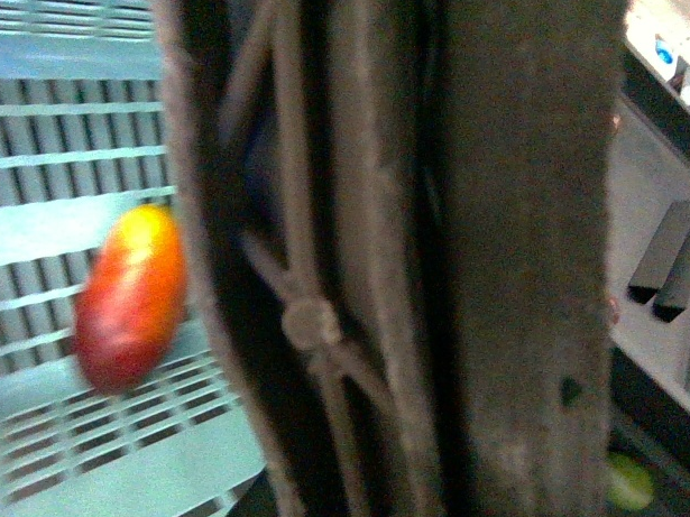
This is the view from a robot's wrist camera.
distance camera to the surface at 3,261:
9.8 inches
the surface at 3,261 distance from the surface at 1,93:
3.6 inches
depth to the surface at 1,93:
9.4 inches
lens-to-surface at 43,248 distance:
10.2 inches
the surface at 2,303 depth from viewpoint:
9.9 inches
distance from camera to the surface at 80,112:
10.2 inches
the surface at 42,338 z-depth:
10.3 inches
